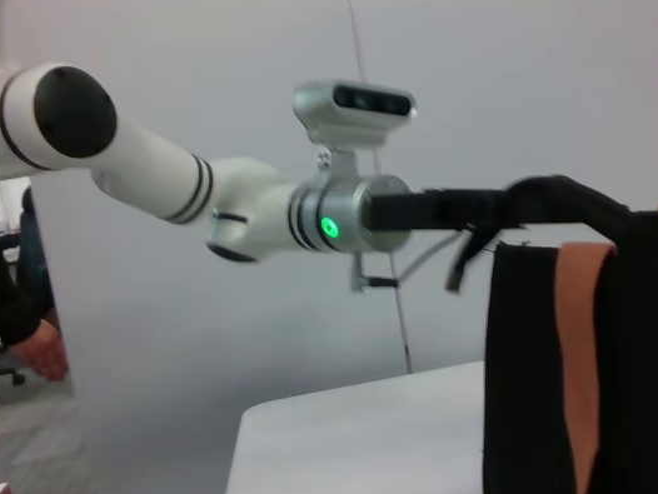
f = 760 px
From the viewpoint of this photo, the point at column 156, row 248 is 83 cm away.
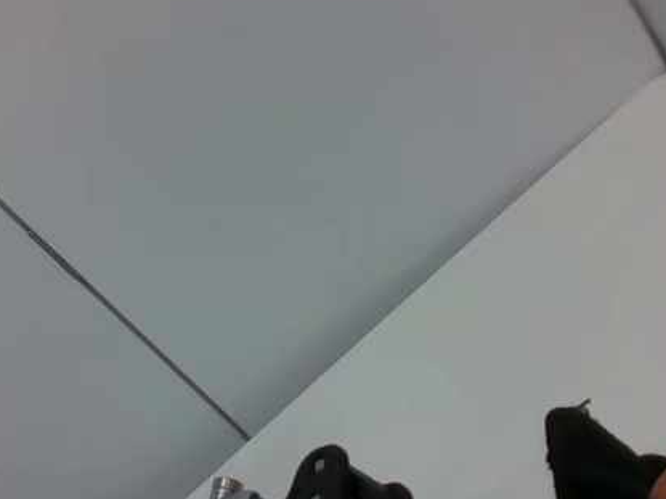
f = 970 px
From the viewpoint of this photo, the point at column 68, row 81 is 56 cm away.
